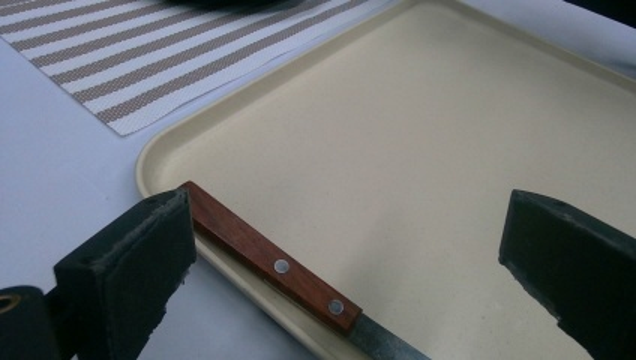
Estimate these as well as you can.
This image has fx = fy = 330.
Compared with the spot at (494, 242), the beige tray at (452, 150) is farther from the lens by 1.6 in.
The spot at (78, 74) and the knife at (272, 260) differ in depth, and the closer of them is the knife at (272, 260).
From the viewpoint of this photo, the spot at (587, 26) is 16.6 in away.
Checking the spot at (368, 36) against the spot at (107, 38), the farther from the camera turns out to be the spot at (368, 36).
